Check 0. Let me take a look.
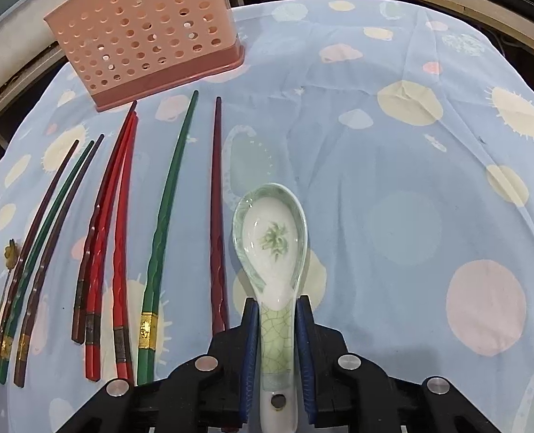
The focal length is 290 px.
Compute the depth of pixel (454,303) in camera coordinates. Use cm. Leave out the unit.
11
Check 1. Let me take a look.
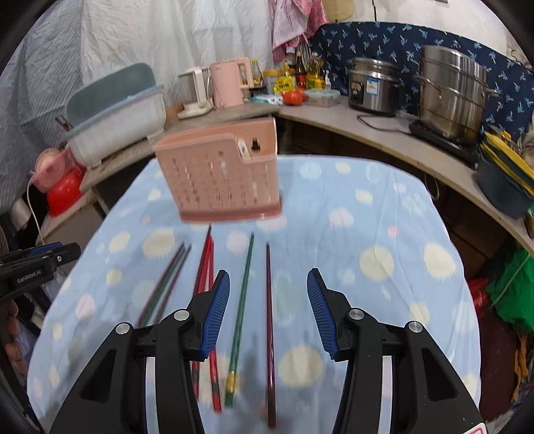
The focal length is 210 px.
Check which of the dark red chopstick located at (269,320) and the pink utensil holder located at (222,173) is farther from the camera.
pink utensil holder
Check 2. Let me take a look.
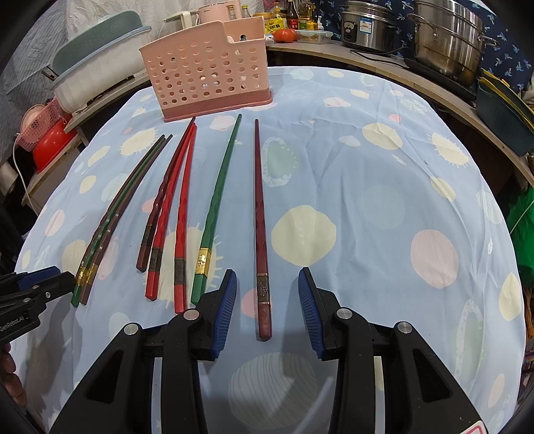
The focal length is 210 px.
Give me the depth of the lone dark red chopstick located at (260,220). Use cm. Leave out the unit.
15
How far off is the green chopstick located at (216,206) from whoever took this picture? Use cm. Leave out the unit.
16
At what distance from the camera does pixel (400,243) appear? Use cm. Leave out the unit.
13
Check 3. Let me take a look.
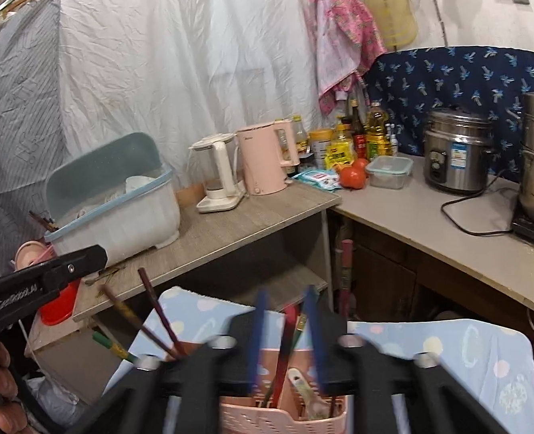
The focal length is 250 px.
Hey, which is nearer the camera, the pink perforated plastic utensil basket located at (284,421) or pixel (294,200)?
pink perforated plastic utensil basket located at (284,421)
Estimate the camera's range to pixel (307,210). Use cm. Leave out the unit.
68
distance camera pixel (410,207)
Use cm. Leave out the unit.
63
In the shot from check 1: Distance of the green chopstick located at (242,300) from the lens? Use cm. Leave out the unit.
24
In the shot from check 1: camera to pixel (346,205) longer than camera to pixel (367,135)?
No
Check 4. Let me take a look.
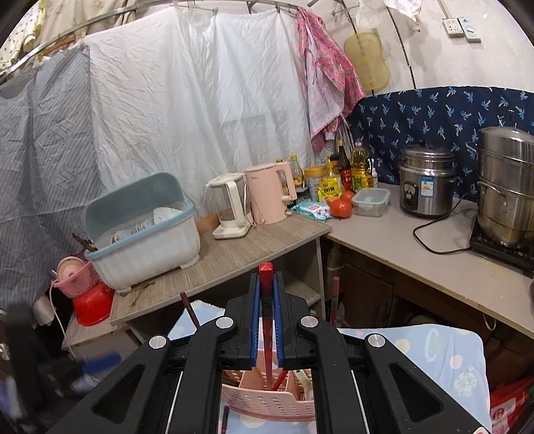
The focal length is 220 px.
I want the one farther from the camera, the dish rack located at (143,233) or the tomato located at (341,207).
tomato
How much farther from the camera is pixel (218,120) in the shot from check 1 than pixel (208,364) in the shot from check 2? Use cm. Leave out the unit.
56
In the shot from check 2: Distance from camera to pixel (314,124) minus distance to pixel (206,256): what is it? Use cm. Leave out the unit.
8
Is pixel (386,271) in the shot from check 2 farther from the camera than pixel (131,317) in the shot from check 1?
No
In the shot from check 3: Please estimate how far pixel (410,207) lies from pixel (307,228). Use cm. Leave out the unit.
37
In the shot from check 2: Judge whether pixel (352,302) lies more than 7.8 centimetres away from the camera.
Yes
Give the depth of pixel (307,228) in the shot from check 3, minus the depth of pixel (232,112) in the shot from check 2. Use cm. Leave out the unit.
61
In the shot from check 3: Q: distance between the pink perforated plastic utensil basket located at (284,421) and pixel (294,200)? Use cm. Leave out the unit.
62
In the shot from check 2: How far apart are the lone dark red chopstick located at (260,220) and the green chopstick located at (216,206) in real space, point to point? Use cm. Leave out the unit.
4
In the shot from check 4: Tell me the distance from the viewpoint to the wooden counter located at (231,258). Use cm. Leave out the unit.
69
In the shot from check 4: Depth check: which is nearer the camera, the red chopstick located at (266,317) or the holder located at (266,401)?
red chopstick
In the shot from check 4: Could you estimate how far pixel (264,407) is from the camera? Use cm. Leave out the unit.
23
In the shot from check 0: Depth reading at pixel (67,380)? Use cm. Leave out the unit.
12
